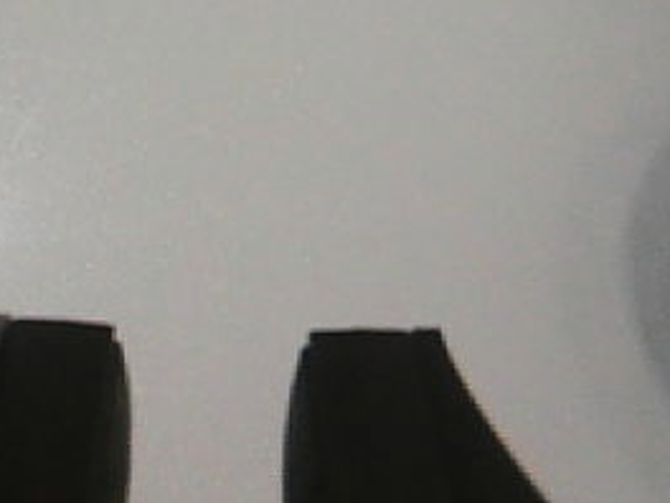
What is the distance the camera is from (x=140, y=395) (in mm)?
341

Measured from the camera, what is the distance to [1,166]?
370 mm

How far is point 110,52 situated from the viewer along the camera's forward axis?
39.9 cm

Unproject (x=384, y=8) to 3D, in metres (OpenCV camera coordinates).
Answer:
(0.017, -0.084, 0.427)

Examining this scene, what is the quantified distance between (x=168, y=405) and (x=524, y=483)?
254mm

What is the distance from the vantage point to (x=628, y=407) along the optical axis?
0.36 meters

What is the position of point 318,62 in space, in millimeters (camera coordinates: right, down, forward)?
(-5, -63, 411)

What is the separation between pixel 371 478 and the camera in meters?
0.09

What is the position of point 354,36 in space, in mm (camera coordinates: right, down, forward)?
(7, -73, 419)

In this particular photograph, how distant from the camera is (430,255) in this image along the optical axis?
1.247 feet

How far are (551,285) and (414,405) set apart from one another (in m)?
0.28

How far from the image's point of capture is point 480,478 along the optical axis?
9.5cm

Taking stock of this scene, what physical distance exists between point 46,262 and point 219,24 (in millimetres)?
107

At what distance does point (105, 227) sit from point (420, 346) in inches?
10.40

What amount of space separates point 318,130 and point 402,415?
0.30 m

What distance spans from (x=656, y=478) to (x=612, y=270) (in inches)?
2.53

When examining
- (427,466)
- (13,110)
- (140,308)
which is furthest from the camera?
(13,110)

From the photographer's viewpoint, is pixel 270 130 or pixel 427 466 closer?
pixel 427 466

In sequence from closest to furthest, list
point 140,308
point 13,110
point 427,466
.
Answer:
point 427,466
point 140,308
point 13,110

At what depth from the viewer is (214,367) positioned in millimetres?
350

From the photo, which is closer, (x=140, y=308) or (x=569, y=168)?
(x=140, y=308)

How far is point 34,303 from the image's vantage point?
351 millimetres

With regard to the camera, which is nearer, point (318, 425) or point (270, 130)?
point (318, 425)
